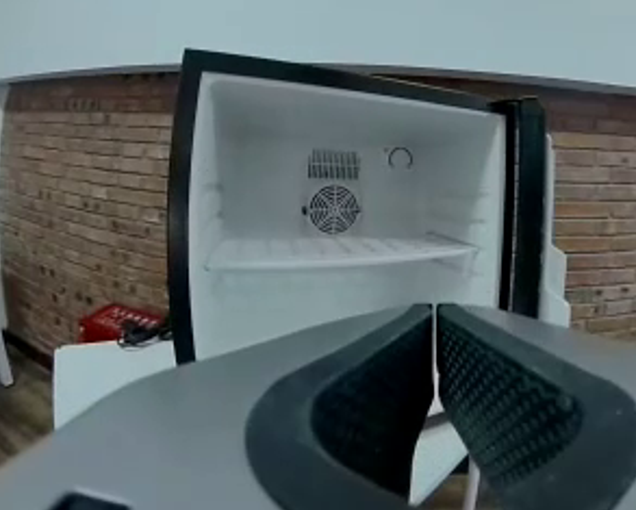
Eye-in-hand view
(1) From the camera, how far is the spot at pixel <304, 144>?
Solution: Approximately 52.5 centimeters.
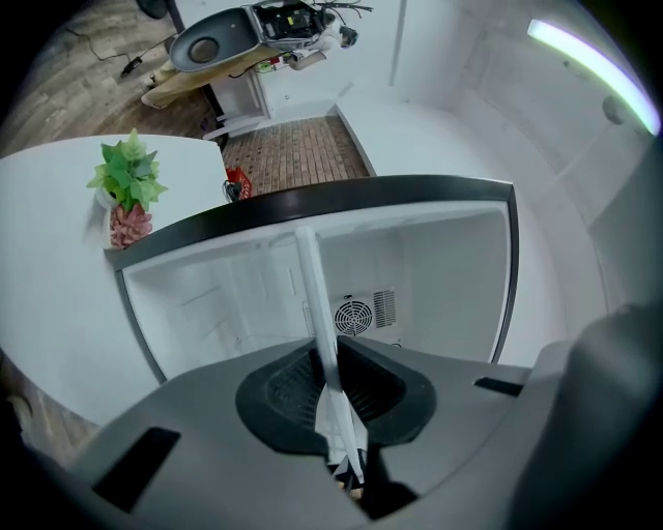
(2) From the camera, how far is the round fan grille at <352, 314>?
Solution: Approximately 31.6 centimeters.
